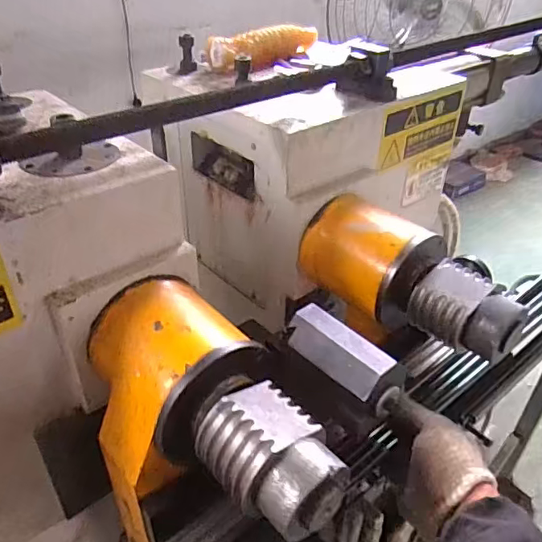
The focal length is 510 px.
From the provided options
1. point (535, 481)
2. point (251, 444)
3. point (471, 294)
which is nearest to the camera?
point (251, 444)

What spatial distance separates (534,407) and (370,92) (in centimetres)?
125.4

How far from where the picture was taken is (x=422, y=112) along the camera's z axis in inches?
29.23

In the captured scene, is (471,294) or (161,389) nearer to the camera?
(161,389)

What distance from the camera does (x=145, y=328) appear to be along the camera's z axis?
455mm

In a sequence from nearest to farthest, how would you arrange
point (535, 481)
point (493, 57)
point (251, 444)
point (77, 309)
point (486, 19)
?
point (251, 444) < point (77, 309) < point (493, 57) < point (535, 481) < point (486, 19)

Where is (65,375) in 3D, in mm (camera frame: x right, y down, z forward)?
(-207, 106, 513)

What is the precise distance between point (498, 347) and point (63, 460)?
0.48m

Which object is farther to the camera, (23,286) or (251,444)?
(23,286)

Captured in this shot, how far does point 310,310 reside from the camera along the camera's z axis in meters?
0.51

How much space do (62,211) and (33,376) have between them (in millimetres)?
171

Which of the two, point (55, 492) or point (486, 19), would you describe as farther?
point (486, 19)

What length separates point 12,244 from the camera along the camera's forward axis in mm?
423

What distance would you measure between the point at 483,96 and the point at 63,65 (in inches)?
50.84

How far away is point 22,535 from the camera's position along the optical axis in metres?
0.58

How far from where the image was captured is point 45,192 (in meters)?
0.45

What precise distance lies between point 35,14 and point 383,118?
1361mm

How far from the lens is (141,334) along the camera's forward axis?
1.488 ft

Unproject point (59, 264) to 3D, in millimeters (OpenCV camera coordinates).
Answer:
(-194, -6, 465)

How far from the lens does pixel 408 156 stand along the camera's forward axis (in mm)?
775

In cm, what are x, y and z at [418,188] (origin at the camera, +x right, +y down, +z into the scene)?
(24.1, -13.5, 83.2)

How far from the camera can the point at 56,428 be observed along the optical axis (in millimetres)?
538

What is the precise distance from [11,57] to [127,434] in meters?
1.52
